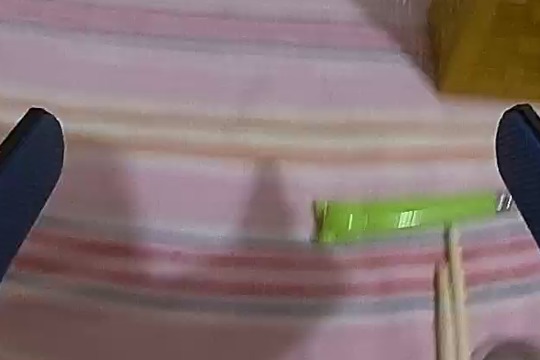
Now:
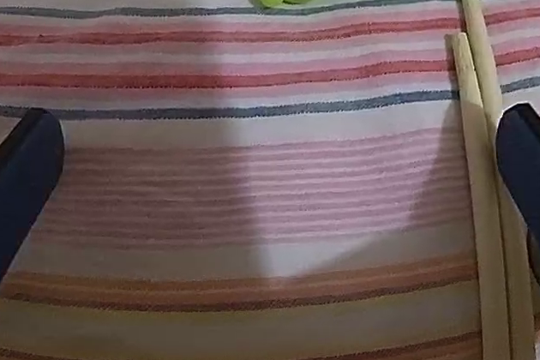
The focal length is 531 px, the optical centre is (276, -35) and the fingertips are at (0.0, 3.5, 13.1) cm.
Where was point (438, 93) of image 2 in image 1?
[426, 298]
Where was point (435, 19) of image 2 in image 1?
[430, 251]
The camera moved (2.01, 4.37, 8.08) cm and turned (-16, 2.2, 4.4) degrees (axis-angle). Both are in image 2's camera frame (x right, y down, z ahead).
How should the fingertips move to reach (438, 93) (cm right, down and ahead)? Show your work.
Match in image 1: (426, 298)
Lens distortion: too large to triangulate
Depth ≈ 12.6 cm
Right of the camera ≈ 4.1 cm
Down from the camera ≈ 3.2 cm
Offset = (right, down, depth) - fingertips = (4.1, 3.2, 12.6) - (0.0, 3.5, 13.1) = (4.1, -0.3, -0.5) cm
Between the fingers? maybe
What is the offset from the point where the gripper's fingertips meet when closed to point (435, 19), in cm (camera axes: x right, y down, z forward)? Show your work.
Match in image 1: (430, 251)
Lens distortion: too large to triangulate
Depth ≈ 14.0 cm
Right of the camera ≈ 4.4 cm
Down from the camera ≈ 1.5 cm
Offset = (right, down, depth) - fingertips = (4.4, 1.5, 14.0) - (0.0, 3.5, 13.1) = (4.4, -2.0, 0.9) cm
Between the fingers? maybe
